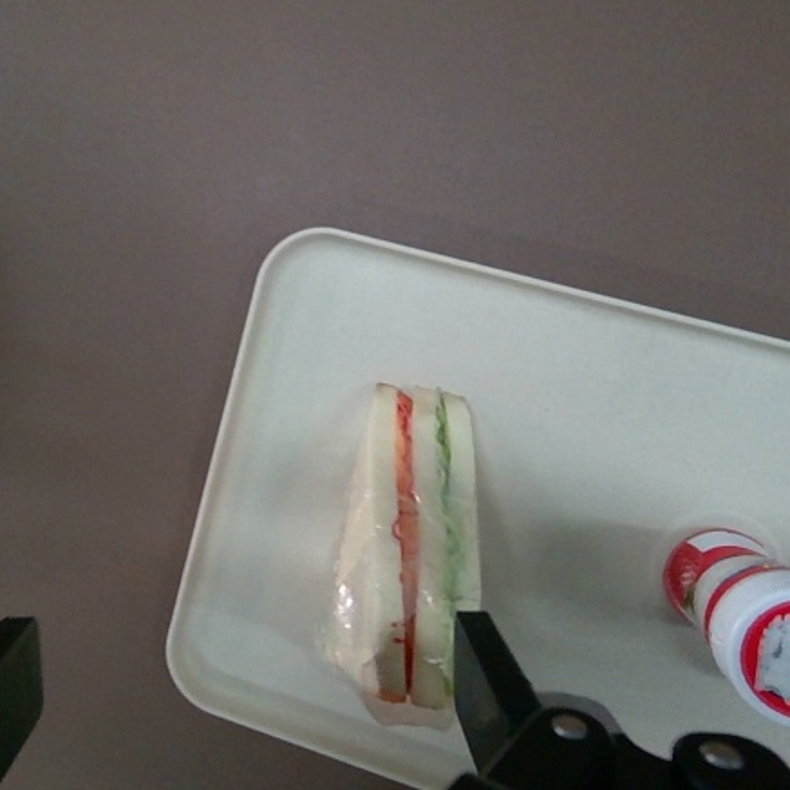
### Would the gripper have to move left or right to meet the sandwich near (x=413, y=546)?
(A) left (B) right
B

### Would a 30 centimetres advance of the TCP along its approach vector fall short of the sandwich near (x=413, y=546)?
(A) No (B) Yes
A

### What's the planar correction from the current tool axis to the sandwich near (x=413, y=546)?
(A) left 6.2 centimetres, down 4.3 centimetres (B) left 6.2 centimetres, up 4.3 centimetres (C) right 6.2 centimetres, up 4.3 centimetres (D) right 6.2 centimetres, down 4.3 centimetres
D

